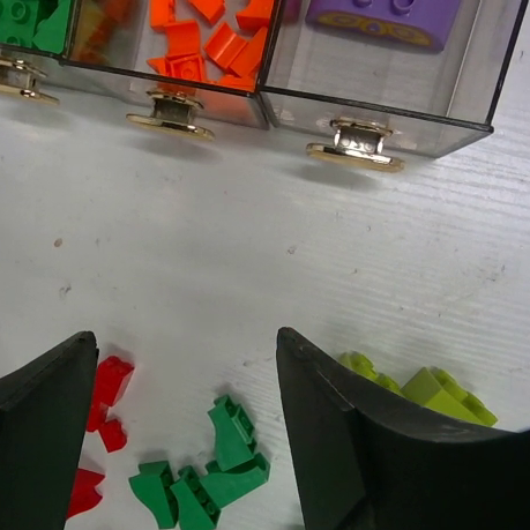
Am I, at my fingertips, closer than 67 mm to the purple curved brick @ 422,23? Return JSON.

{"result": false}

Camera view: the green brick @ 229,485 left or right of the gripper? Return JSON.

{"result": "right"}

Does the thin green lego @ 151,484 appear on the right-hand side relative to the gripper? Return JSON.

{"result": false}

